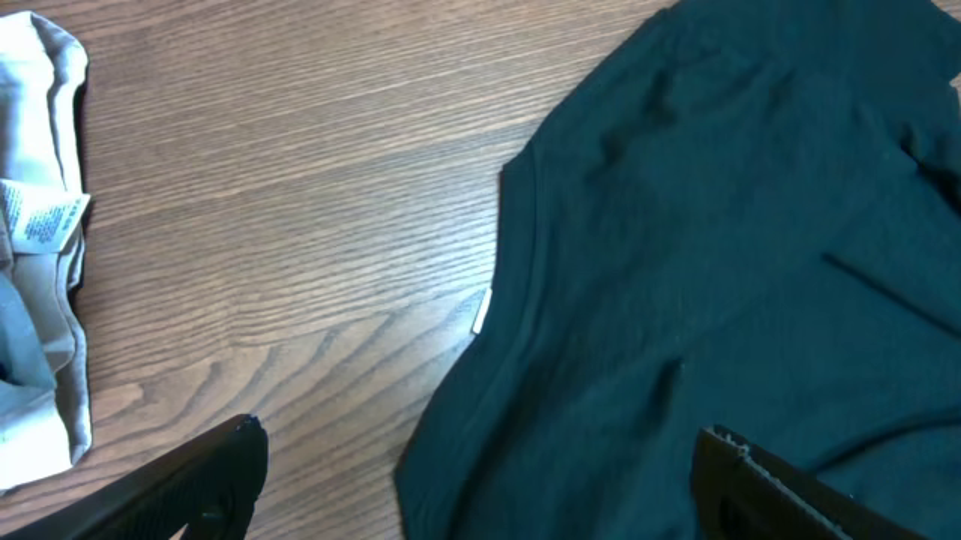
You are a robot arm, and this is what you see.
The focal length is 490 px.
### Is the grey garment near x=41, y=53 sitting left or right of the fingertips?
left

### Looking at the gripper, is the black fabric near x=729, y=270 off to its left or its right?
right

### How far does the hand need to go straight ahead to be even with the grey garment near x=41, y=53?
8.4 inches

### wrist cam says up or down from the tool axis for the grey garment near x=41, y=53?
up

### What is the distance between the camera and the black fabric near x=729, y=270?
11.1 inches

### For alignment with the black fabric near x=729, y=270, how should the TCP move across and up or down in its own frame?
right: 5.7 inches; down: 2.0 inches

